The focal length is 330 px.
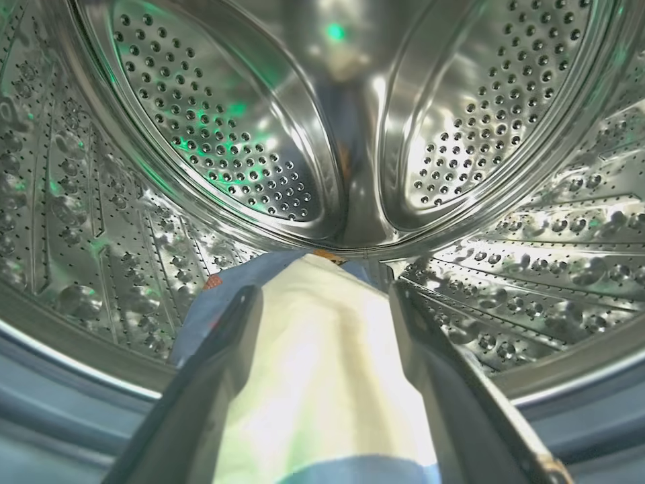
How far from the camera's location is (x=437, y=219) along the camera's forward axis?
389 mm

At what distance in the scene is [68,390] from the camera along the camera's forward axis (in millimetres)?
136

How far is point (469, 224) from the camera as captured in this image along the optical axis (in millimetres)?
364

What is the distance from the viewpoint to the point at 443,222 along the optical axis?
38.5cm

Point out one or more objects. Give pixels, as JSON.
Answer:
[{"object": "clothes", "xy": [316, 349]}, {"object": "drum", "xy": [221, 142]}]

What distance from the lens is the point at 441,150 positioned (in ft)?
1.149

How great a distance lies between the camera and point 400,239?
0.410m

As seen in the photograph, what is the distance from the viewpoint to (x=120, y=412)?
143 millimetres

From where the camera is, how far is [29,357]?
132mm
